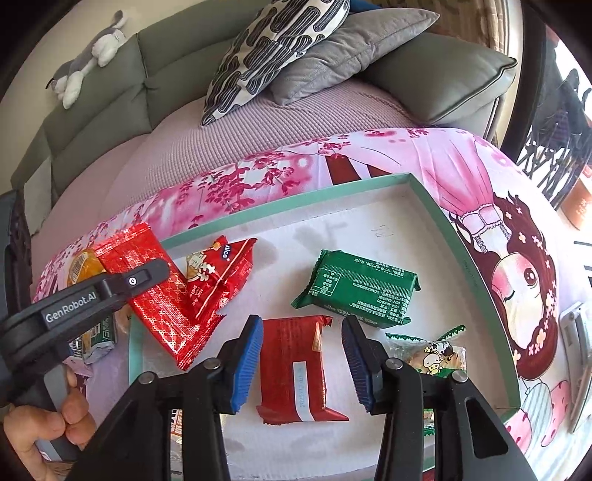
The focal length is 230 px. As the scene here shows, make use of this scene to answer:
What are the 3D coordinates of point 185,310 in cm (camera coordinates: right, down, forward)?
(-8.2, 3.5, 14.5)

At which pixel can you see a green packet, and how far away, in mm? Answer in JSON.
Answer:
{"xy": [359, 289], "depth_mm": 144}

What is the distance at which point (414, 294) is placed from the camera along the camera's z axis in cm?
15.9

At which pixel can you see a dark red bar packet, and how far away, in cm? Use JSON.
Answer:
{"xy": [292, 370], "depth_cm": 12.6}

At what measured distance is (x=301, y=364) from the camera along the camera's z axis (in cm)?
12.7

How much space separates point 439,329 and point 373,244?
90 millimetres

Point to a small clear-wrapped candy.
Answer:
[433, 355]

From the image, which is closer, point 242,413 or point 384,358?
point 384,358

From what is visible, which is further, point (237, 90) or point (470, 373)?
point (237, 90)

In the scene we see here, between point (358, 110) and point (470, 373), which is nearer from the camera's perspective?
point (470, 373)

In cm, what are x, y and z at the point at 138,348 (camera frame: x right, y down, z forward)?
(-14.6, 7.8, 15.6)

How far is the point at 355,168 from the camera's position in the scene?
0.240 metres

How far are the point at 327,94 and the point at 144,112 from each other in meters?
0.760

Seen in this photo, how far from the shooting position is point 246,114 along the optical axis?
0.351 meters

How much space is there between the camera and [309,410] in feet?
0.367

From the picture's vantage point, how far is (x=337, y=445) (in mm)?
115

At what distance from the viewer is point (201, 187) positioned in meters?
0.272

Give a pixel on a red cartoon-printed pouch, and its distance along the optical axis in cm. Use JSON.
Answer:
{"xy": [218, 278], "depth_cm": 15.0}

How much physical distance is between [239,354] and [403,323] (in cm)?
10.5

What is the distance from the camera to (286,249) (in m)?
0.202

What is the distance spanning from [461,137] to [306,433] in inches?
16.70

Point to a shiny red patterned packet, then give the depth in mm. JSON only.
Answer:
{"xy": [166, 307], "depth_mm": 138}

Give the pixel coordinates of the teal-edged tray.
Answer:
(462,241)
